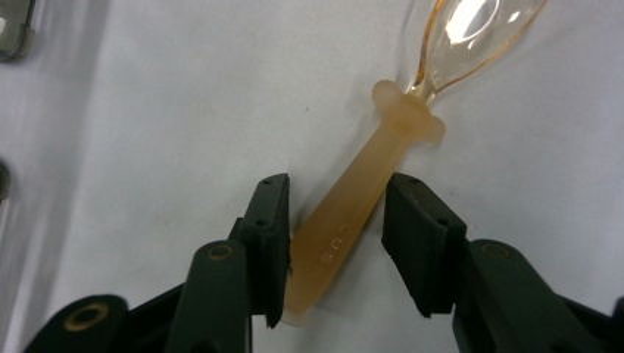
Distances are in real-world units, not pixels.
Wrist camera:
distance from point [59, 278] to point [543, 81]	18.3 cm.
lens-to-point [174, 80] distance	11.0 cm.
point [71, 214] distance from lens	11.6 cm.
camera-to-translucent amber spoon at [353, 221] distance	10.1 cm.
